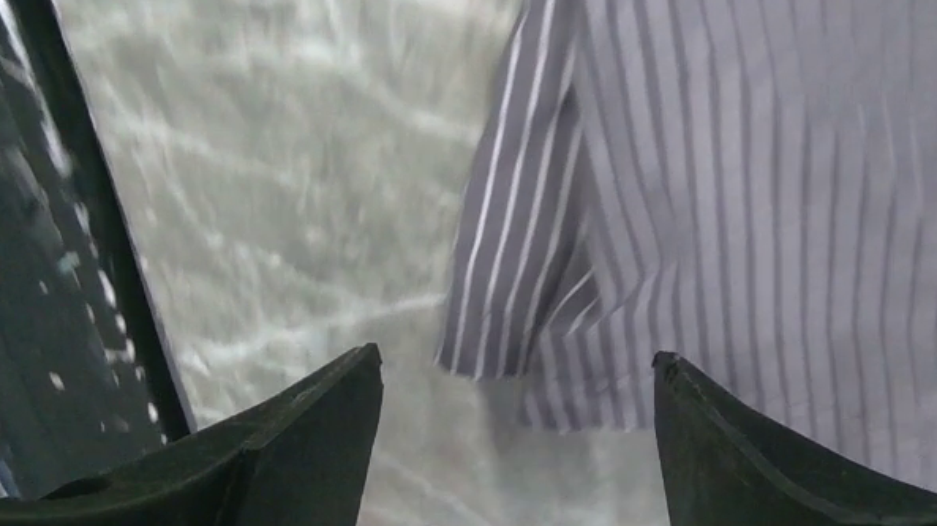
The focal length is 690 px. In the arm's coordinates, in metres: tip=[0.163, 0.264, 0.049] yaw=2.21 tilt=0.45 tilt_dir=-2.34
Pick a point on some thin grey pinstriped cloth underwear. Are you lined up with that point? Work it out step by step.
Thin grey pinstriped cloth underwear: pixel (835, 166)
Where the gripper would land: (528, 287)
Gap right in the image ~ 0.074 m
Gap up in the image ~ 0.035 m
Image right, in the arm's axes = (cos(yaw), sin(yaw)) = (cos(2.21), sin(2.21)) = (-0.597, 0.803)
Image up, in the arm's axes = (-sin(yaw), cos(yaw)) = (-0.803, -0.597)
Move = gap right * image right + gap up * image up = 0.074 * (-0.597, 0.803) + 0.035 * (-0.803, -0.597) = (-0.072, 0.039) m
Goal = tip + move = (0.163, 0.264) + (-0.072, 0.039) = (0.091, 0.303) m
Length of the move = sqrt((-0.072)**2 + 0.039**2) = 0.082 m
Lined up (within 0.02 m)? 0.082 >= 0.02, so no
